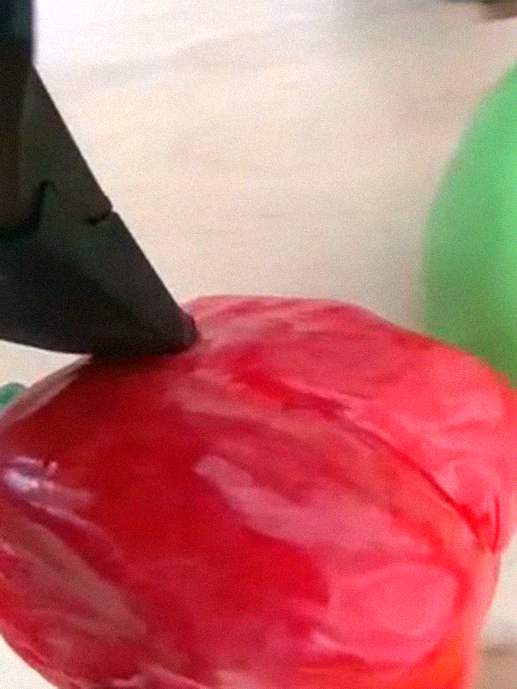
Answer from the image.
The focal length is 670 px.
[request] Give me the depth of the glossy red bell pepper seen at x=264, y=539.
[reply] I'd say 3.2 inches.
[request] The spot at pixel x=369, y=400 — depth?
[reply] The spot at pixel x=369, y=400 sits about 3.7 inches away.
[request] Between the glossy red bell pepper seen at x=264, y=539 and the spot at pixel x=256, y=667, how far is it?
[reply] Just about 0.7 inches.
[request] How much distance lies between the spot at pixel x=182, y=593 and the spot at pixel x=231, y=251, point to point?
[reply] Around 4.7 inches.
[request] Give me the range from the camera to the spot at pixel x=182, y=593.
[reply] The spot at pixel x=182, y=593 sits about 3.3 inches away.
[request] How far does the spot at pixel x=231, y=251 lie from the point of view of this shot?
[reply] Depth: 7.5 inches.
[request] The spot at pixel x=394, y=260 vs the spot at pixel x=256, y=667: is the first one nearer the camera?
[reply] No.
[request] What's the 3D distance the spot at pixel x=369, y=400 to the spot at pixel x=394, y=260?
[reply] About 3.8 inches apart.
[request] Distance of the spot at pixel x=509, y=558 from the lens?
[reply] About 6.3 inches from the camera.
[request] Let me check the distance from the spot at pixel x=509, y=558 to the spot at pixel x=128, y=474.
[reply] I'd say 4.5 inches.
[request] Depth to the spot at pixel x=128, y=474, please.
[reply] Depth: 3.5 inches.
